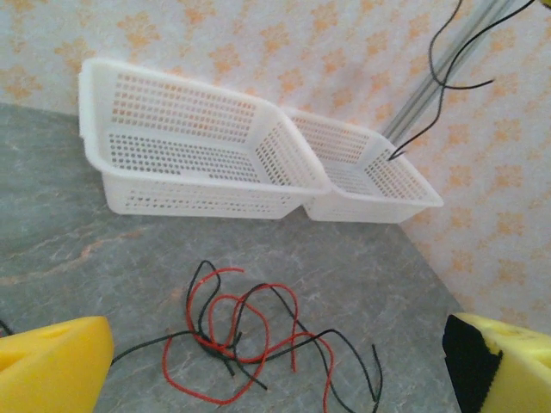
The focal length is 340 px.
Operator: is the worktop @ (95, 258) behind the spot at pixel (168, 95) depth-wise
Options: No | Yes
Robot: No
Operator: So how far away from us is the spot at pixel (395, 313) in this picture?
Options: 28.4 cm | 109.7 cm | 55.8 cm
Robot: 55.8 cm
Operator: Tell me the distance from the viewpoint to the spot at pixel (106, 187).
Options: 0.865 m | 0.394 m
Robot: 0.394 m
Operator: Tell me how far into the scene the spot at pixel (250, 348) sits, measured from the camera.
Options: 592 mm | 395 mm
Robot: 395 mm
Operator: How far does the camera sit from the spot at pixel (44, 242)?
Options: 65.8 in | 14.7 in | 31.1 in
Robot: 14.7 in
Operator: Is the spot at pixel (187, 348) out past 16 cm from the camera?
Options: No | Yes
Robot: Yes
